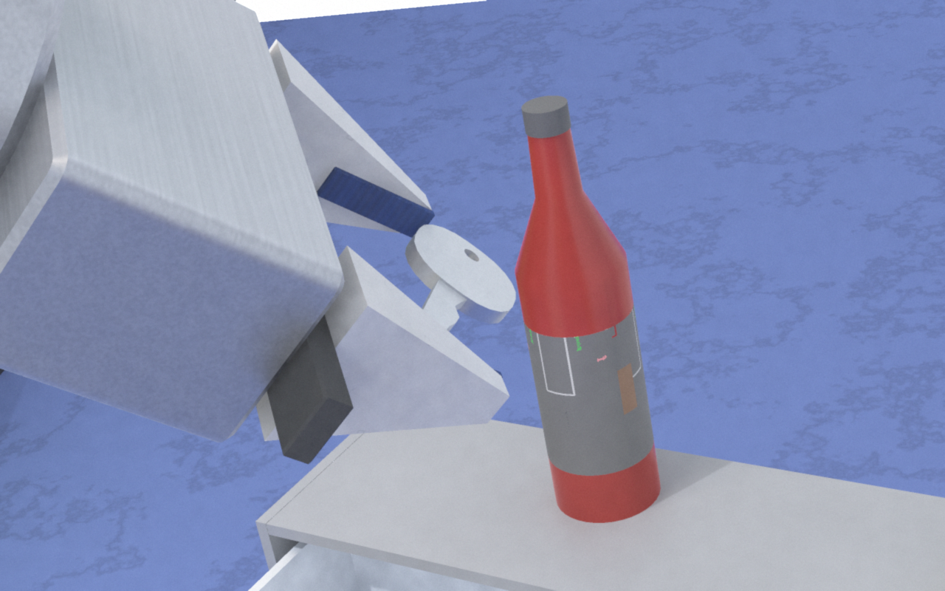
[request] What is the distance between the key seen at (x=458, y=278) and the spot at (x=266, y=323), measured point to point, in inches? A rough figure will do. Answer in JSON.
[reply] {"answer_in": 3}
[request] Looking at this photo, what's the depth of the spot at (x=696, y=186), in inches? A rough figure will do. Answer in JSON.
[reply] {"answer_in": 121}
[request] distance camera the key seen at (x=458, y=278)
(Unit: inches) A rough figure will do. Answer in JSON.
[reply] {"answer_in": 14}
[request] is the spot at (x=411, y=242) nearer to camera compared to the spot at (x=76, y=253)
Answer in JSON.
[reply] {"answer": false}
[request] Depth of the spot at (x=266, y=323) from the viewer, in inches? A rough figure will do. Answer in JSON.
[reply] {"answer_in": 11}
